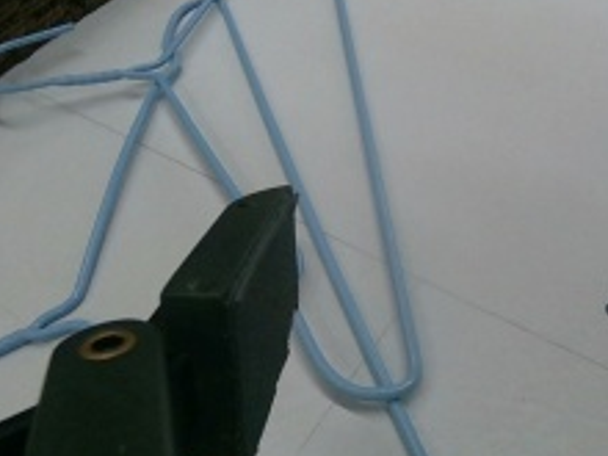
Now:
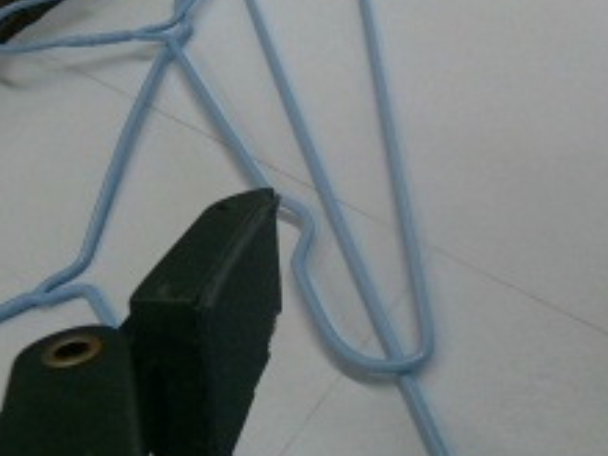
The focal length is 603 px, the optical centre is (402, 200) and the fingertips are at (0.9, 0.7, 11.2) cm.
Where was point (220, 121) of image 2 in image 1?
[210, 157]
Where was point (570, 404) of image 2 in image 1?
[552, 426]
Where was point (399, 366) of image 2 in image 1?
[388, 393]
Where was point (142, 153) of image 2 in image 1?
[133, 190]
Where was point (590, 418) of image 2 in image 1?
[571, 439]
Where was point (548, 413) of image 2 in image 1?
[532, 435]
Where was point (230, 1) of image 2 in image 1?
[218, 40]
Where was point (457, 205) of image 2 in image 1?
[441, 237]
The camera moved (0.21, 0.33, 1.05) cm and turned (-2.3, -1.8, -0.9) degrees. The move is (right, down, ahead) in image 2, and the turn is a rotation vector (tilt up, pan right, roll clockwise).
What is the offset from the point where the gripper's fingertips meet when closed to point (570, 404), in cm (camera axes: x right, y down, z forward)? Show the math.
In image 1: (552, 426)
Lens distortion: small
Corrected for the turn = (552, 426) rotated by (2.3, 1.8, 0.9) degrees = (567, 403)
Disparity in x = 567 − 570 = -3 px, too small to triangulate
Depth ≈ 17.2 cm
Right of the camera = (x − centre x) × depth / focal length = (570 − 402) × 17.2 / 603 = 4.8 cm
Down from the camera = (y − centre y) × depth / focal length = (404 − 200) × 17.2 / 603 = 5.8 cm
From the fingertips = (right, down, depth) − fingertips = (4.8, 5.8, 17.2) − (0.9, 0.7, 11.2) = (3.9, 5.1, 6.0) cm
Would the fingertips close on that exact spot? no
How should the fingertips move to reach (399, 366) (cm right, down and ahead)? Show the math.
In image 1: (388, 393)
Lens distortion: small
Corrected for the turn = (388, 393) rotated by (2.3, 1.8, 0.9) degrees = (404, 366)
Disparity in x = 404 − 399 = 5 px, too small to triangulate
Depth ≈ 18.5 cm
Right of the camera = (x − centre x) × depth / focal length = (399 − 402) × 18.5 / 603 = -0.1 cm
Down from the camera = (y − centre y) × depth / focal length = (366 − 200) × 18.5 / 603 = 5.1 cm
From the fingertips = (right, down, depth) − fingertips = (-0.1, 5.1, 18.5) − (0.9, 0.7, 11.2) = (-1.0, 4.4, 7.3) cm
Would the fingertips close on that exact spot? no
